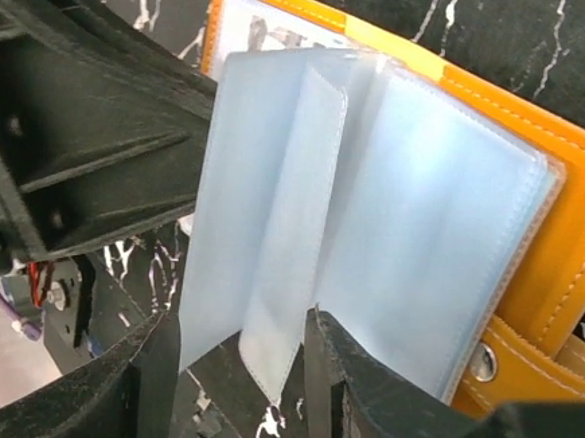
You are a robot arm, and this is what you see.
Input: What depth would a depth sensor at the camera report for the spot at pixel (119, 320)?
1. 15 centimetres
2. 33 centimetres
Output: 2.
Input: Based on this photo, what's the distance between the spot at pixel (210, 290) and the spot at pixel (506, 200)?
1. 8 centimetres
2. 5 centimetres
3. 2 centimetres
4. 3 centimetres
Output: 1.
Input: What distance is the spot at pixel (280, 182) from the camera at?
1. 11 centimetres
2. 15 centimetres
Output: 2.
